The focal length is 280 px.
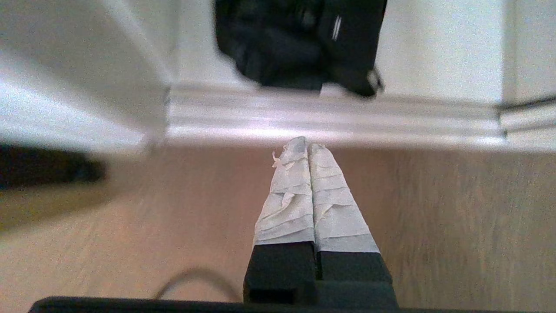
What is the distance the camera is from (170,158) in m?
0.601

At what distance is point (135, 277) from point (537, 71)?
0.994m

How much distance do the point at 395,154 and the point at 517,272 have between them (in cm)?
47.8

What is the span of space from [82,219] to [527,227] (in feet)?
3.623

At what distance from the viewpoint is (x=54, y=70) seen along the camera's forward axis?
19.2 cm

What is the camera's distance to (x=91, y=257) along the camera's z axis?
0.565m

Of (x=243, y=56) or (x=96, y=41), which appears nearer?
(x=96, y=41)

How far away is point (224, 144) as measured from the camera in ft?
1.962

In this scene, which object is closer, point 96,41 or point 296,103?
point 96,41

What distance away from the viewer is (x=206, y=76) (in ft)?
1.819

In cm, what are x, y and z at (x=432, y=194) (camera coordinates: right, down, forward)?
(39.5, 9.2, 72.3)

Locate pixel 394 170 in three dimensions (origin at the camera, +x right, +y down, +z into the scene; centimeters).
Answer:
(29.0, 2.7, 70.8)

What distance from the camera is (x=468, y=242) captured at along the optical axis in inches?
28.91

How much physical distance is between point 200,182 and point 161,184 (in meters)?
0.080

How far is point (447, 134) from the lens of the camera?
0.657 m

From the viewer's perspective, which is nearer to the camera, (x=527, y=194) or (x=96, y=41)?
(x=96, y=41)

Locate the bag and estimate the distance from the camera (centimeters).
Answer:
[299, 43], 52.0 centimeters

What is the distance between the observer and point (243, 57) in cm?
48.8
